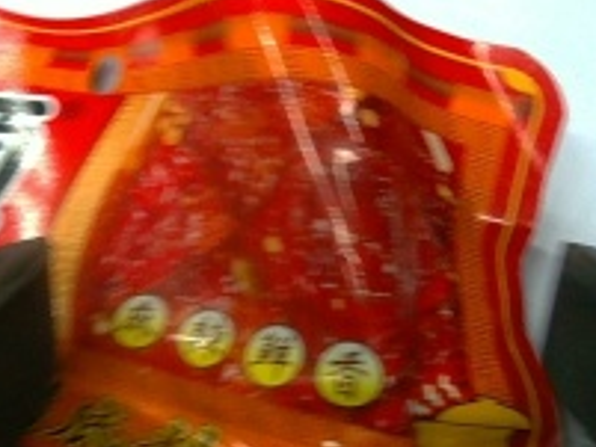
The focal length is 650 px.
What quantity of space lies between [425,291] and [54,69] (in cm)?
8.0

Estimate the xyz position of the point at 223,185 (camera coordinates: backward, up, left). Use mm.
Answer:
(-109, 6, 13)

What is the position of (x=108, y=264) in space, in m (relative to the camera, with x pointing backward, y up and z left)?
(-0.104, -0.007, 0.031)

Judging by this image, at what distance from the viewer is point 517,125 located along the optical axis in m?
0.121

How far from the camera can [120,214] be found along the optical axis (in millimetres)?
108

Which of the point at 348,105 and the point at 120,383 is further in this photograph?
the point at 348,105

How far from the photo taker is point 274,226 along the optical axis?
0.106 meters

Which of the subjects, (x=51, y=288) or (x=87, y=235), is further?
(x=87, y=235)

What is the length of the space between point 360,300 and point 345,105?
33 mm

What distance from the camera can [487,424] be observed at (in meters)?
0.103

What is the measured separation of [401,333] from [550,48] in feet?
0.242

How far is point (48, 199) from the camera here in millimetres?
110

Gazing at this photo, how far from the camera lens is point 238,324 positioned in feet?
0.334

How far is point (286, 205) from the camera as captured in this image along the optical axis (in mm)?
107

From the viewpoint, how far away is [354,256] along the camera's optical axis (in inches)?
4.26

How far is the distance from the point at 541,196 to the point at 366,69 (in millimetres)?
39

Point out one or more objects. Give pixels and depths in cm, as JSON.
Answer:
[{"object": "big orange bag", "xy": [229, 264], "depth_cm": 10.5}]

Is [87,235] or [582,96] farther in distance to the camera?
[582,96]
